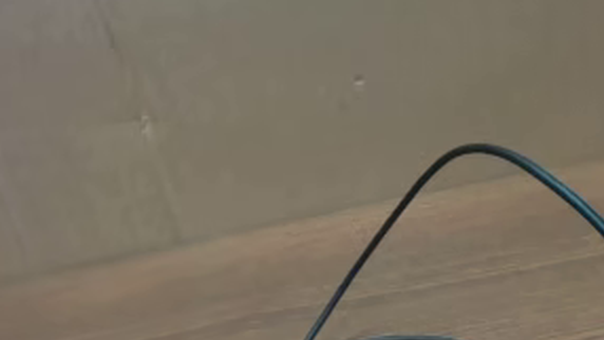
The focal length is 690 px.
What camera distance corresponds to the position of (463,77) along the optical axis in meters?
0.593

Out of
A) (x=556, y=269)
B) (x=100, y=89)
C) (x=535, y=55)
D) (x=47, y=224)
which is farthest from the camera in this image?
(x=47, y=224)

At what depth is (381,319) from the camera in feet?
1.482

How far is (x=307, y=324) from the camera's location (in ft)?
1.552

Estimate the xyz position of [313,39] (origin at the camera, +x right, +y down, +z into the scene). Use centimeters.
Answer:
(1.2, -11.0, 59.2)

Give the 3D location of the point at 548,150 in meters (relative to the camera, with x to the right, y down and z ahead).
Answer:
(0.225, -0.018, 0.608)

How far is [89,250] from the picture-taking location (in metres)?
0.671

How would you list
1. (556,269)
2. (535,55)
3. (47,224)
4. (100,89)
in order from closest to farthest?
(556,269), (535,55), (100,89), (47,224)

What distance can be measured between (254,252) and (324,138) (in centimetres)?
11.8

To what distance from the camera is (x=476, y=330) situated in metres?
0.414

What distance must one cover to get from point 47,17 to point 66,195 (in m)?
0.157

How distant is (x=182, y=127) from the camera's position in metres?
0.626

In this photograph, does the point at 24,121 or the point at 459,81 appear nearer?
the point at 459,81

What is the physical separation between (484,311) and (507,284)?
3.4 centimetres

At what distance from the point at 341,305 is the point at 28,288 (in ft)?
1.065

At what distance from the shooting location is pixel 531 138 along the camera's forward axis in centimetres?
60.6

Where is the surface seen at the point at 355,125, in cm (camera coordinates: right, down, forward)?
(4.9, -3.9, 61.4)

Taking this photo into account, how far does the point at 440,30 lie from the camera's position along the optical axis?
58.2 centimetres

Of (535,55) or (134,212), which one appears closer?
(535,55)

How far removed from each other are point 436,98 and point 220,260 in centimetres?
23.5

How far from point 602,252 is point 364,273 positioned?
6.86 inches

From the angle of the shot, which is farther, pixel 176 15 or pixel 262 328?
pixel 176 15

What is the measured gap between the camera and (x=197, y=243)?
0.648 metres
